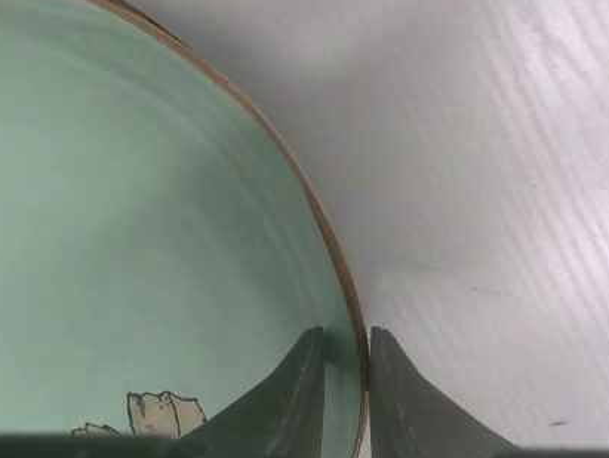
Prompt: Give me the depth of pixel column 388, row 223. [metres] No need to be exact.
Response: 0.17

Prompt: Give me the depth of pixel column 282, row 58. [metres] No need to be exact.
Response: 0.17

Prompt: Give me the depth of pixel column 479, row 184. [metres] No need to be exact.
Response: 0.17

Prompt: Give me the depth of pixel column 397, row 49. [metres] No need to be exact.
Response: 0.16

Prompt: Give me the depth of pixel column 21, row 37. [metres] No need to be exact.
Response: 0.16

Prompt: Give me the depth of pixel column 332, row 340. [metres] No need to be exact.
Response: 0.16

